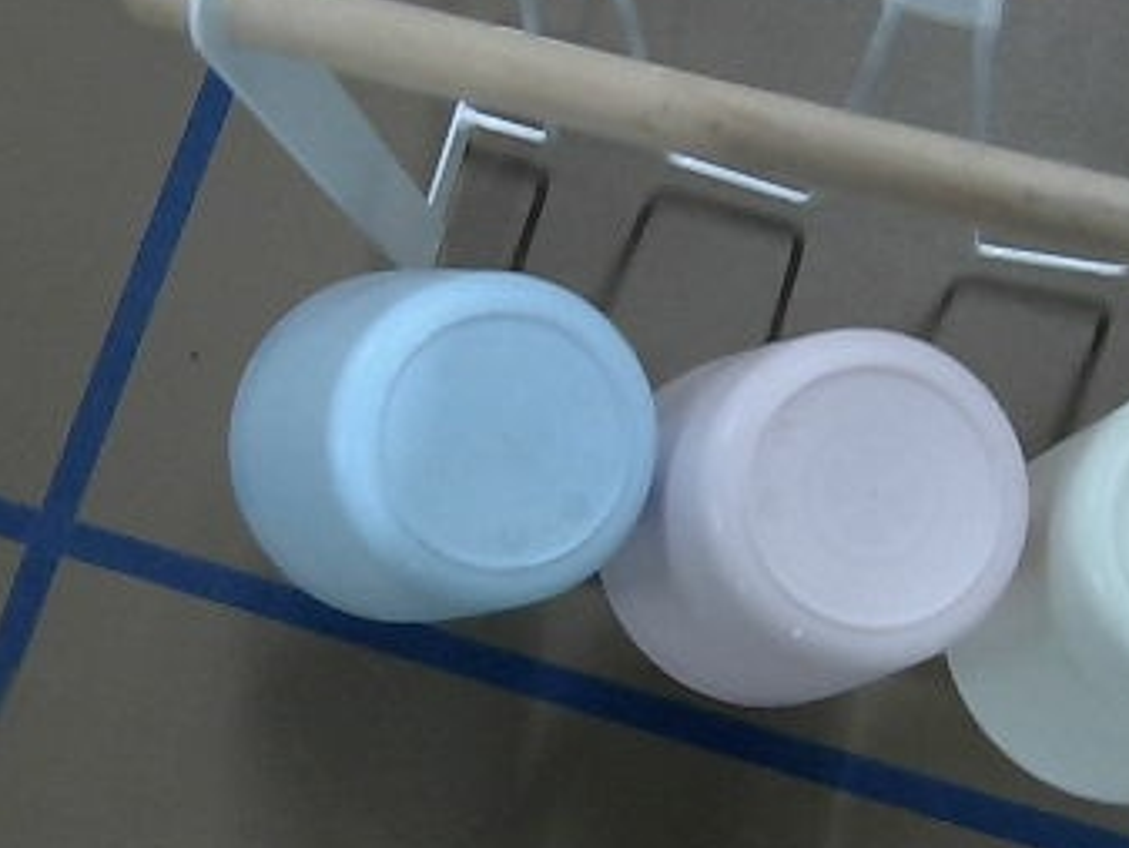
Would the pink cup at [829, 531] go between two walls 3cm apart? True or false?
false
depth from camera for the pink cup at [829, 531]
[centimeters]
25.2
